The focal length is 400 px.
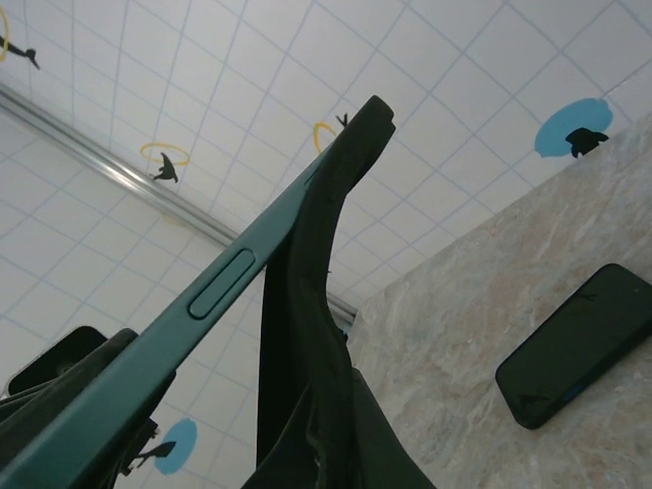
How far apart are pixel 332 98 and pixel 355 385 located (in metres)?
0.53

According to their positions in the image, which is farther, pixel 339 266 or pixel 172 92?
pixel 339 266

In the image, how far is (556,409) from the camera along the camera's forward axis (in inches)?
12.34

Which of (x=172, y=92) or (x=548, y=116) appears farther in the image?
(x=172, y=92)

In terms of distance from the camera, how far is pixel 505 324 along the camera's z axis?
426mm

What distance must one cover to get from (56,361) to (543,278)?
423 mm

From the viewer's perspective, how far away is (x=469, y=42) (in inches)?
17.75

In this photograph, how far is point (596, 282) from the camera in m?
0.34

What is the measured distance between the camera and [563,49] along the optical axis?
42.5 cm

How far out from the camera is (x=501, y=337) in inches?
16.52

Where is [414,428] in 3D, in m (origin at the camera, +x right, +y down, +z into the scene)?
(0.097, 0.212, 0.459)

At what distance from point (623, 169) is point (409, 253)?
364 millimetres

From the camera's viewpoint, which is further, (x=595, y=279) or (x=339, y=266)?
(x=339, y=266)

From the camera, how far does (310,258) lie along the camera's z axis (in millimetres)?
87

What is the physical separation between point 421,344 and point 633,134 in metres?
0.35

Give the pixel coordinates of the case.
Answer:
(224,286)

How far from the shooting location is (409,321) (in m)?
0.62

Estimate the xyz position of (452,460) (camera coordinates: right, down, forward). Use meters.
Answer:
(0.118, 0.208, 0.381)
